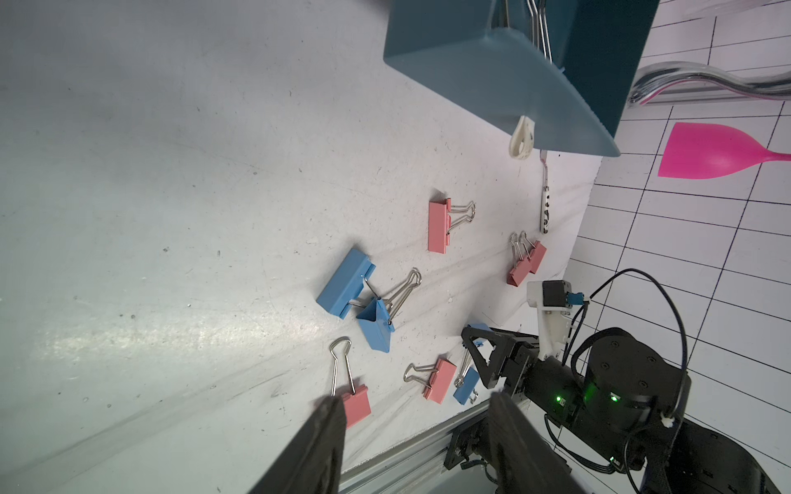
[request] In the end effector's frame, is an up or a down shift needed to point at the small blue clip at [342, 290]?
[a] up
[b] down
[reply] b
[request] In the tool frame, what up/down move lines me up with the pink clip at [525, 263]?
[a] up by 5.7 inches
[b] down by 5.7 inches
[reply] b
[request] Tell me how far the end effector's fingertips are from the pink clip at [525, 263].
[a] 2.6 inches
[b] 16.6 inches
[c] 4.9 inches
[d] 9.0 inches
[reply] b
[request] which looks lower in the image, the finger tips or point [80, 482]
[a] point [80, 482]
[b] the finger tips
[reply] a
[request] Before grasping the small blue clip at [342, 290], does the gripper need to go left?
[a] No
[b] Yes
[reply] b
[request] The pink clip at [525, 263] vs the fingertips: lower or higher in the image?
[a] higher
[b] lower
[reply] a
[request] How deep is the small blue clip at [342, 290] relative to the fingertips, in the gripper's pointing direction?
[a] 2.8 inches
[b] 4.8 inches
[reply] b
